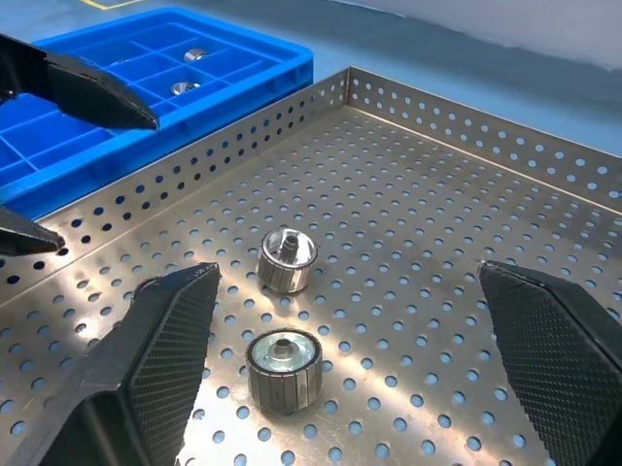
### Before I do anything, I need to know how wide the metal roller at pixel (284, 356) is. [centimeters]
3.5cm

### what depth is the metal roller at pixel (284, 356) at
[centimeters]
18.7cm

